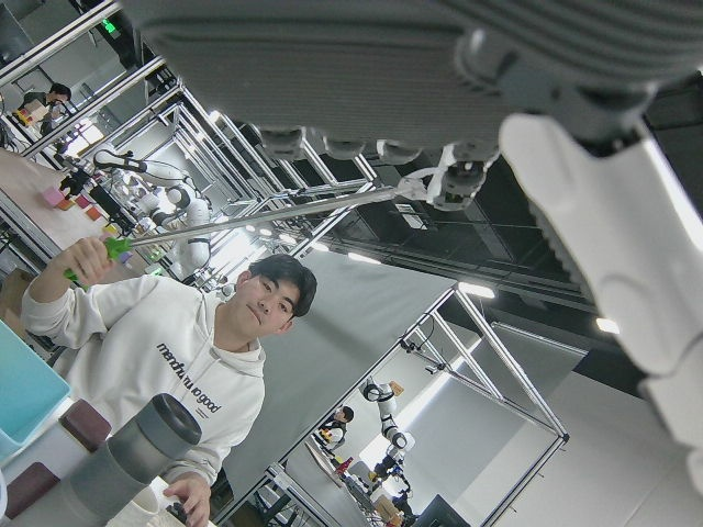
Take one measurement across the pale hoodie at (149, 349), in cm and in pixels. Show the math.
Real size ≈ 57.7 cm
Edge pixels: (80, 288), (245, 436)
Size in pixels = √((245 - 80)² + (436 - 288)²) = 222 px
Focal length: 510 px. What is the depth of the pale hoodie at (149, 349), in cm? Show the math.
Distance from the camera = focal length · real size / size in pixels = 510 · 57.7 / 222 = 132.6 cm
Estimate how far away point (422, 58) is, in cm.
8.1
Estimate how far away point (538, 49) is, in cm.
6.7
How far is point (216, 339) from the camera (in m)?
1.348
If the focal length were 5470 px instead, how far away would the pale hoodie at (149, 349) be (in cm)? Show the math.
Distance from the camera = focal length · real size / size in pixels = 5470 · 57.7 / 222 = 1421.7 cm
